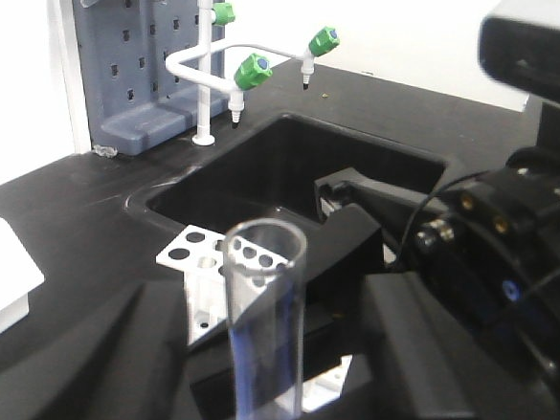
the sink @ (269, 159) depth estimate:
111.4 cm
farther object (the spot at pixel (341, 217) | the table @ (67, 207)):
the table @ (67, 207)
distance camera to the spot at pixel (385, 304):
10.3 cm
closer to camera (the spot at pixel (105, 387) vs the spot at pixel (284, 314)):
the spot at pixel (105, 387)
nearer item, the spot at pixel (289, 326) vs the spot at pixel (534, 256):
the spot at pixel (289, 326)
